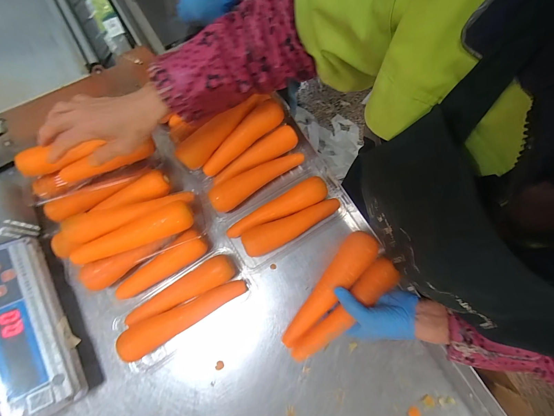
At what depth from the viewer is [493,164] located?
0.633ft

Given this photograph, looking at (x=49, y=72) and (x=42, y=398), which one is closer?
(x=42, y=398)

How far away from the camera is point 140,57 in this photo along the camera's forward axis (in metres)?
0.502

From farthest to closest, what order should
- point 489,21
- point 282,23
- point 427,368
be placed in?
point 427,368 → point 282,23 → point 489,21

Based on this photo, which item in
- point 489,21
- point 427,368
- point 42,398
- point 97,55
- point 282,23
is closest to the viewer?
point 489,21

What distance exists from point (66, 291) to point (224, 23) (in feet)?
1.652

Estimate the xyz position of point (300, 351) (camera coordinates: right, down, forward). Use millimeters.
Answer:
(34, 208, 403)

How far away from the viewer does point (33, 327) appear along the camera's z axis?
0.428m

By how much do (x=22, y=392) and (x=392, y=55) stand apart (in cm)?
61.9

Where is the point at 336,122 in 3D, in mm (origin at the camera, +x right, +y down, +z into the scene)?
(336, -483, 1565)

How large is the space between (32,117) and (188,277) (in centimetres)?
40.4

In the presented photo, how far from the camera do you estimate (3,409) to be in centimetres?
38.1

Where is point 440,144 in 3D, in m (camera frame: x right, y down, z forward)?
(0.130, -0.050, 0.220)

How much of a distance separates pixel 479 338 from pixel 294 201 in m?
0.319

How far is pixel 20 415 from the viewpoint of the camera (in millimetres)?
383

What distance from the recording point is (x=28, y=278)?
0.453 metres

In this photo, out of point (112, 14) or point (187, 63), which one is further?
point (112, 14)

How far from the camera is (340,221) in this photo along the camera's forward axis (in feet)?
1.724

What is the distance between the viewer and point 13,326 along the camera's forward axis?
16.68 inches

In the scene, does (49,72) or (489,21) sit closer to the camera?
(489,21)

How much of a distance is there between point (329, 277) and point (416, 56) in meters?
0.305

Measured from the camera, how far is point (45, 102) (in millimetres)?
484

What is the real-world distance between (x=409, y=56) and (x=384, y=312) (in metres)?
0.314
